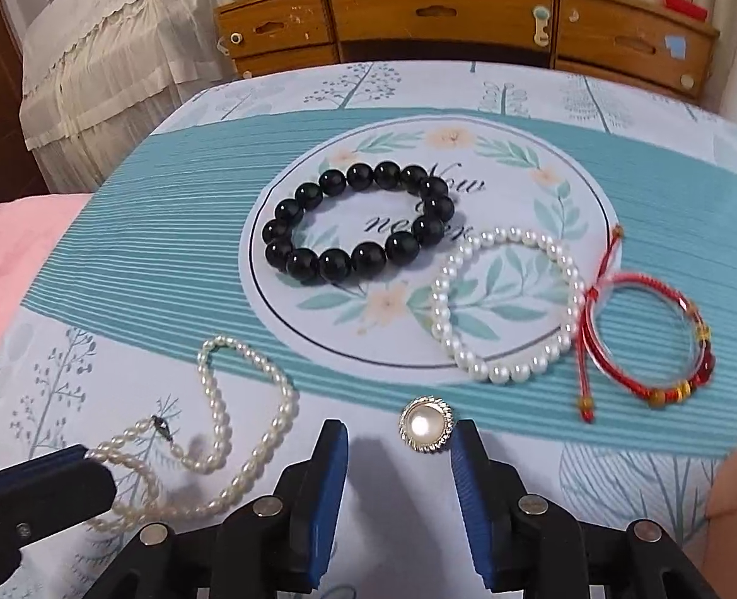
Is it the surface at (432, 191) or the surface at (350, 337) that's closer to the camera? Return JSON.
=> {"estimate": "surface at (350, 337)"}
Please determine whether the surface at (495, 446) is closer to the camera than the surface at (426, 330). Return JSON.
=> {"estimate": true}
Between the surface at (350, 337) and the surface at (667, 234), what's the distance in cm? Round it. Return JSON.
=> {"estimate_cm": 18}
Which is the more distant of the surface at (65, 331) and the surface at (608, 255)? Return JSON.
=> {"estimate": "surface at (65, 331)"}
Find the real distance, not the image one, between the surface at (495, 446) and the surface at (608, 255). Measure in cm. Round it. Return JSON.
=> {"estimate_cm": 11}
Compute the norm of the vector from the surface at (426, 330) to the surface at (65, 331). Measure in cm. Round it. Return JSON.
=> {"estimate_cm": 23}
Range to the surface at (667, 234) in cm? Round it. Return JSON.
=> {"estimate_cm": 16}
